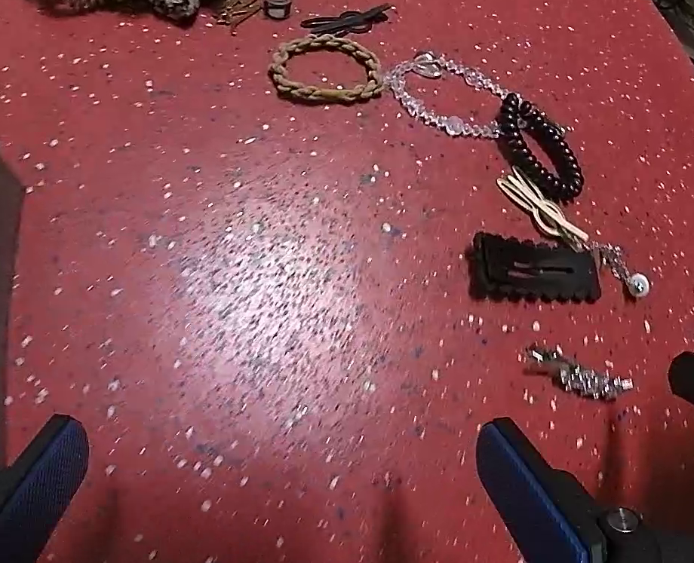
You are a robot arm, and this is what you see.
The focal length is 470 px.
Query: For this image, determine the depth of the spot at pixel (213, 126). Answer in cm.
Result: 20.4 cm
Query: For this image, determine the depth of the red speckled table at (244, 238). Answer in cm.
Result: 19.0 cm
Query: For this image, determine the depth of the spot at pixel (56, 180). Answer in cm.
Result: 17.9 cm
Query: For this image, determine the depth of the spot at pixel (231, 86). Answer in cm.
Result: 21.4 cm
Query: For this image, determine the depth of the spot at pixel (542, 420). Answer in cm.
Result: 19.4 cm
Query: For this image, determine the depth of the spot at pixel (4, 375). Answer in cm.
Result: 14.7 cm
